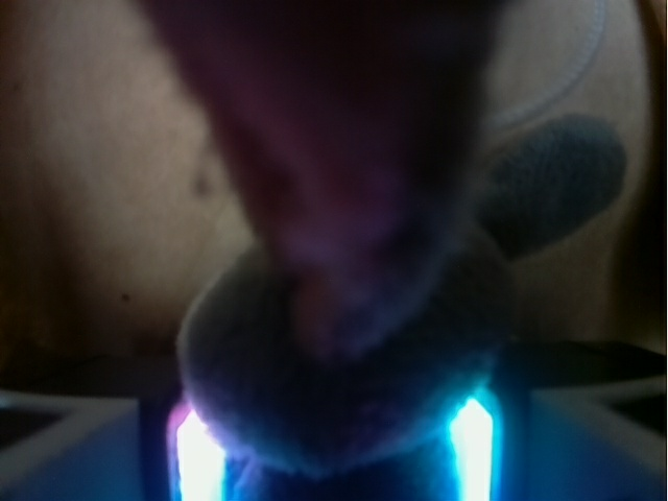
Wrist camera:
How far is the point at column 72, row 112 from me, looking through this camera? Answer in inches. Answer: I'd estimate 2.5 in.
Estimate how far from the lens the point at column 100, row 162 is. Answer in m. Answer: It's 0.069 m away.
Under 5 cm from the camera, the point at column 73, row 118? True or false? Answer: False.
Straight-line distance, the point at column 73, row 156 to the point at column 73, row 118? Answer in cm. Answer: Around 0.8 cm.
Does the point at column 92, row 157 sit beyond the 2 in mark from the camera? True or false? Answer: True.
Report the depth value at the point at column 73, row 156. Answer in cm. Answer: I'd estimate 6.8 cm.
